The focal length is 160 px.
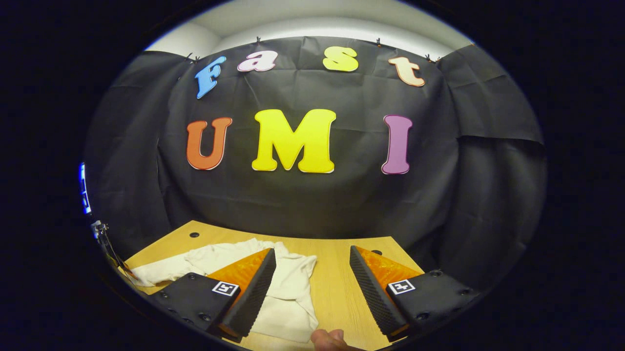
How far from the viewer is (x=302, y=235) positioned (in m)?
0.727

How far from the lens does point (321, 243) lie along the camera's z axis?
2.172ft

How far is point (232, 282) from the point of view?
0.233 ft

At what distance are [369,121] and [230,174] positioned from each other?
701mm

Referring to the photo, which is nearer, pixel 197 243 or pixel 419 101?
pixel 197 243

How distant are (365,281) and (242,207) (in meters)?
0.732

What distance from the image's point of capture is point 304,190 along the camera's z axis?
67.8 cm

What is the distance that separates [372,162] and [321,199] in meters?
0.291

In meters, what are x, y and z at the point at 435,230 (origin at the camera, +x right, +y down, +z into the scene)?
(0.722, 0.341, 0.668)

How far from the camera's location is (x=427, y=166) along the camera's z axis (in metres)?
0.638

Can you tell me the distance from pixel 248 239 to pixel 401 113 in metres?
0.999

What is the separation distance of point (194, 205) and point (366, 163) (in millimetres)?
963

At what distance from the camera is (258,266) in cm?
10.1

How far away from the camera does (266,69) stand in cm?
62.5

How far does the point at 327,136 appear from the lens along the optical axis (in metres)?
0.637

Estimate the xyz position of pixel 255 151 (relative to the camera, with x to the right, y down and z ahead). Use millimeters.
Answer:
(-259, -144, 658)

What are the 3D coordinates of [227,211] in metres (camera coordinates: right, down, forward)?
(-0.446, 0.190, 0.707)

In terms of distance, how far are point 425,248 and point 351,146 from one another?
2.791 feet

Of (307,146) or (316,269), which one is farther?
(307,146)

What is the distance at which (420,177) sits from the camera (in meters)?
0.653

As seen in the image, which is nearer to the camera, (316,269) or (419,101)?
(316,269)
